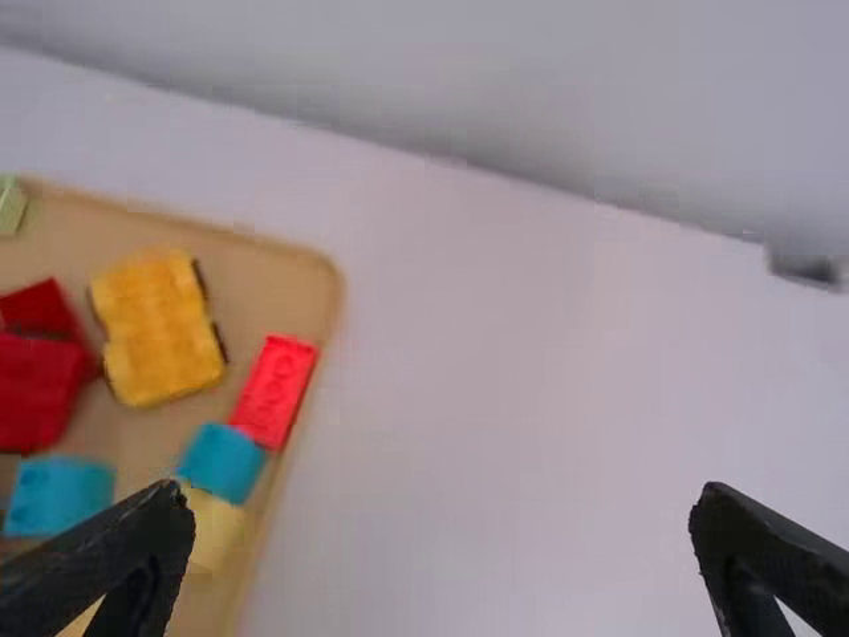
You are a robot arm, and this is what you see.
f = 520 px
> In which lateral direction, left or right, does the tan tray near (333, 284) sit relative to the gripper?
Left.
> In which lateral direction, left or right, does the darker red blocks near (33, 390) sit relative to the gripper?
Left.
> In which lateral direction, left or right, does the pale yellow brick near (215, 532) sit relative to the gripper?
Left.
> In which lateral direction, left or right, does the studded red brick near (276, 388) sit relative to the gripper?
Left.
> In which lateral direction, left or right, does the blue brick near (223, 459) sit relative to the gripper?
Left.
> Distance the end effector must still advance to draw level with the darker red blocks near (33, 390) in inches? No need to be exact. Say it as you would aloud.
Six inches.
